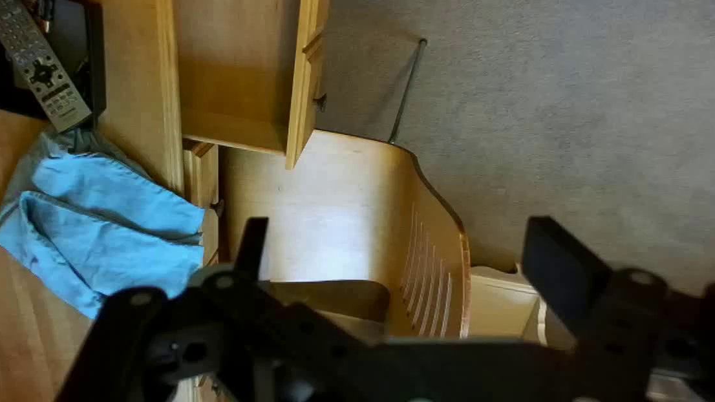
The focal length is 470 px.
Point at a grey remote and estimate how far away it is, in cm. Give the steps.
Position in the image: (6, 13)
Endpoints: (18, 70), (52, 49)
Size in the image = √((52 − 18)² + (70 − 49)²) = 40 px
Actual size ≈ 4.9 cm
Distance from the camera = focal length × actual size / size in the image = 470 × 4.9 / 40 = 57.6 cm
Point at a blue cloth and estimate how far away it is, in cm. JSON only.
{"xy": [97, 229], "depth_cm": 72.3}
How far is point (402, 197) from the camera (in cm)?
105.1
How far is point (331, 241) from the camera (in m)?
1.147
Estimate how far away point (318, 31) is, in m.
0.669
